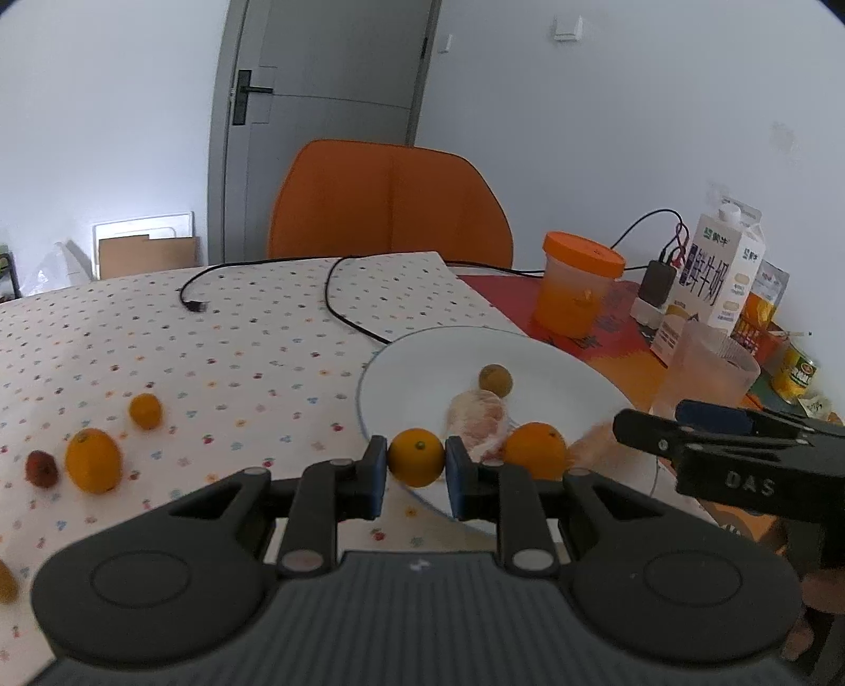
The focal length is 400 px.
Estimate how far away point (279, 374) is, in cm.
29.3
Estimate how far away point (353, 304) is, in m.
0.41
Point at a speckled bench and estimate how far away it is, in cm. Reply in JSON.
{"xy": [158, 327], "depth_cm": 31.4}
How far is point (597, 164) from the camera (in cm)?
83.9
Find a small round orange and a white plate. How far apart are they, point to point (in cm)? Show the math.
Small round orange: at (416, 456), depth: about 13.6 cm
White plate: at (401, 364), depth: about 28.2 cm
Offset across the image: about 3.1 cm
Depth offset = 28.2 - 13.6 = 14.6 cm
Distance = sqrt(offset across the image^2 + depth offset^2) = sqrt(3.1^2 + 14.6^2) = 14.9 cm
